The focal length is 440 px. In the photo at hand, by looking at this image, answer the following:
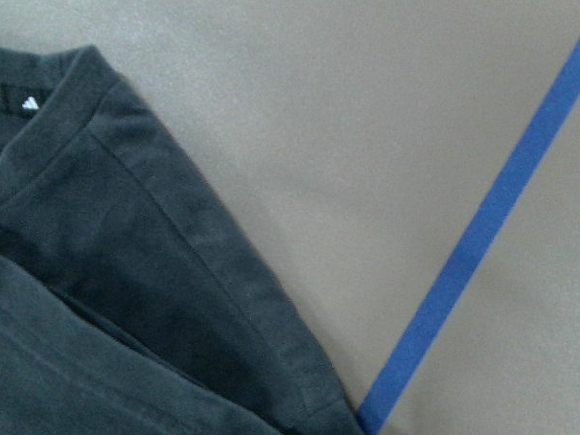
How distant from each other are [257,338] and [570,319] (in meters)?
0.107

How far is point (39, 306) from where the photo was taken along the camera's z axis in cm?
15.1

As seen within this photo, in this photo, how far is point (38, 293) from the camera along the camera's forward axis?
151 millimetres

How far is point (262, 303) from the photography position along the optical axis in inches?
5.95

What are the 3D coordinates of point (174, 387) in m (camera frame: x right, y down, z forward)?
(-0.039, 0.057, 0.147)

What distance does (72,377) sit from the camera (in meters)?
0.150

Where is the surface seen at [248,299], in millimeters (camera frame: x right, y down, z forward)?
(-14, 28, 151)

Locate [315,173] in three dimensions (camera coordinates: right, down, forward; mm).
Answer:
(9, -16, 161)

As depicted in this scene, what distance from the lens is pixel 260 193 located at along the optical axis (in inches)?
6.35

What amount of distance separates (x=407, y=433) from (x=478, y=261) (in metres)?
0.064

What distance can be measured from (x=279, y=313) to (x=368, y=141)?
0.227ft

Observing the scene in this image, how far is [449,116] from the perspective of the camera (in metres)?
0.160

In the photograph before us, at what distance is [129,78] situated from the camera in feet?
0.552

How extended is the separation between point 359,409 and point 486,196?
0.284 ft

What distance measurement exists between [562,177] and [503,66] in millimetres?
45

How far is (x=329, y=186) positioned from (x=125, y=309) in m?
0.085

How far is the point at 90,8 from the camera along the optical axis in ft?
0.562

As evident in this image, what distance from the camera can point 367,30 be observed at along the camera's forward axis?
0.540 feet
